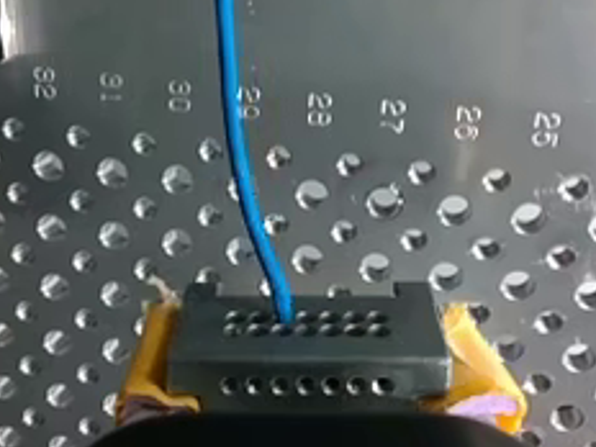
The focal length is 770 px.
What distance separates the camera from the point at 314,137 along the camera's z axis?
215 mm

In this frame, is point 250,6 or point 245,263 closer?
point 250,6

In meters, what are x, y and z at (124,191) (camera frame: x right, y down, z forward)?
(-0.052, -0.010, 0.230)

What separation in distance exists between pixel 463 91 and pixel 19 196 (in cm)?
13.7

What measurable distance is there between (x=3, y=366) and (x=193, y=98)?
11.5cm

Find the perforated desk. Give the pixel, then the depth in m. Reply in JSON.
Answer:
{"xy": [579, 317], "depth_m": 0.219}

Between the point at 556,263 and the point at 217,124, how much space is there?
10.3cm

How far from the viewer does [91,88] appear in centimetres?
22.1

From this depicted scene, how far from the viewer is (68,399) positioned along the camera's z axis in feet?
0.85

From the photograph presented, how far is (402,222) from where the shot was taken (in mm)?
219

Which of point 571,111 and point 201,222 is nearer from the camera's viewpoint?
point 571,111

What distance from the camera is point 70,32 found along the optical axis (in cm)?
21.7

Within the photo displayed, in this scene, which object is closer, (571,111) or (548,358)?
(571,111)

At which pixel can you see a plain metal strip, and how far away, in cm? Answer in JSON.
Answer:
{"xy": [520, 34], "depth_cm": 19.7}

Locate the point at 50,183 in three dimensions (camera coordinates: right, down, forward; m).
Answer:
(-0.075, -0.012, 0.233)

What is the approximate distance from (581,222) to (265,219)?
88 mm

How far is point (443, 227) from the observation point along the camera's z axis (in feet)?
0.71

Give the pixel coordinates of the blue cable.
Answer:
(237, 124)

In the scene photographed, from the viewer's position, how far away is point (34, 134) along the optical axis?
0.751 ft

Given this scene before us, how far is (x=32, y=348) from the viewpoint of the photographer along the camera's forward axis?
25.4 cm
